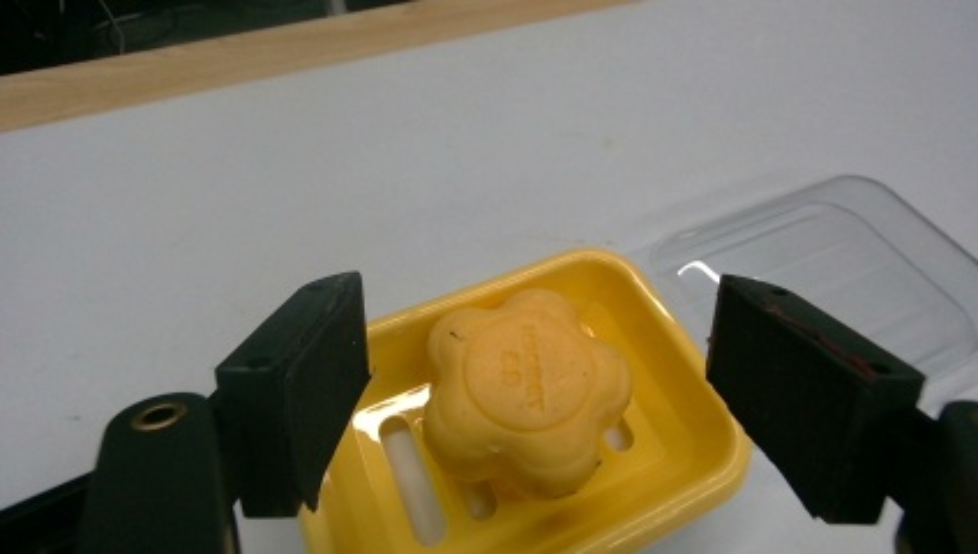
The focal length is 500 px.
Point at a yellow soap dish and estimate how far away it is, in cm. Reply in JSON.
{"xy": [395, 508], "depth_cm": 15.8}
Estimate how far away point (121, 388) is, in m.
0.184
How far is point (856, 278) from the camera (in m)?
0.227
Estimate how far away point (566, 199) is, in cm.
24.8
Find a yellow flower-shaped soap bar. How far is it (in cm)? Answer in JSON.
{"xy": [531, 384], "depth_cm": 14.3}
